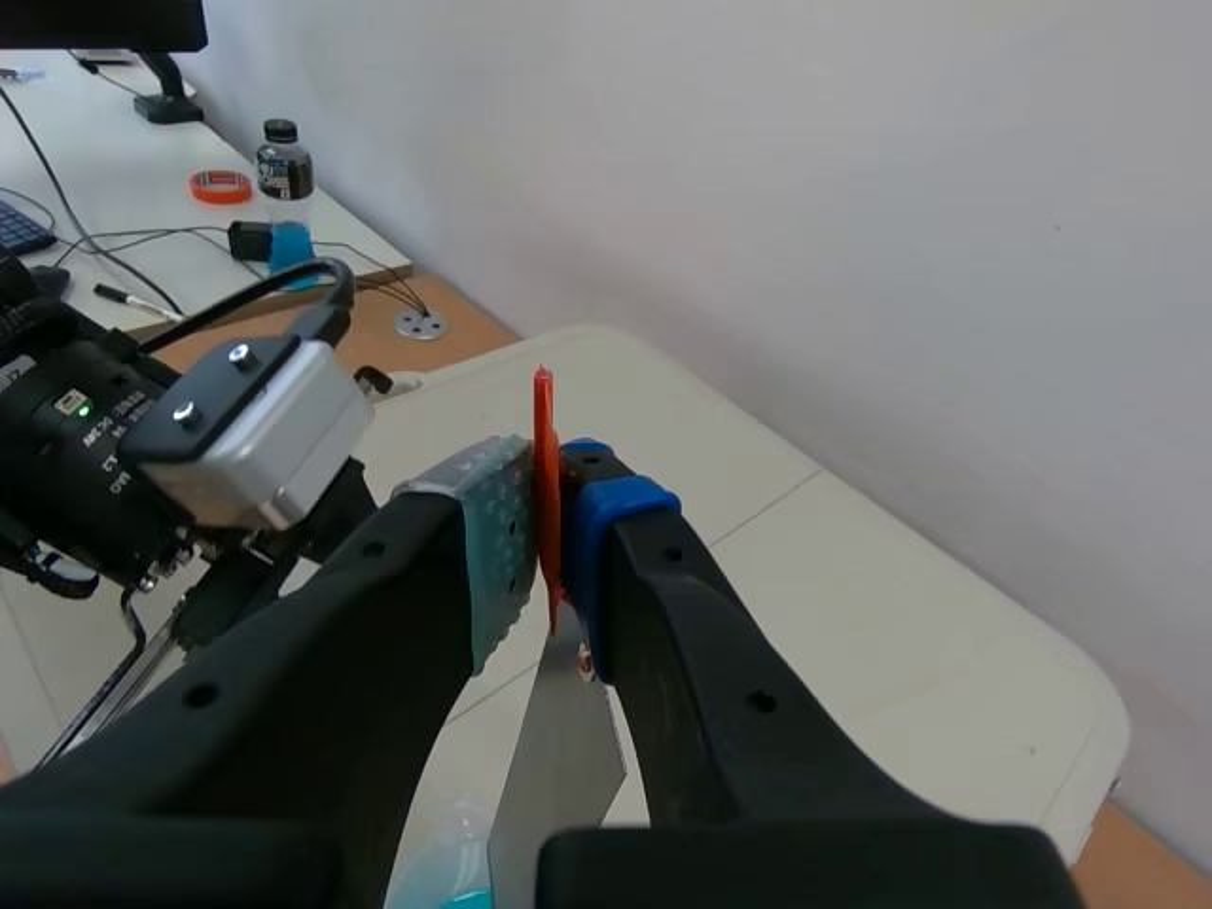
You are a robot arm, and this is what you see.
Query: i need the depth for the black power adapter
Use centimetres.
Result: 107.7cm
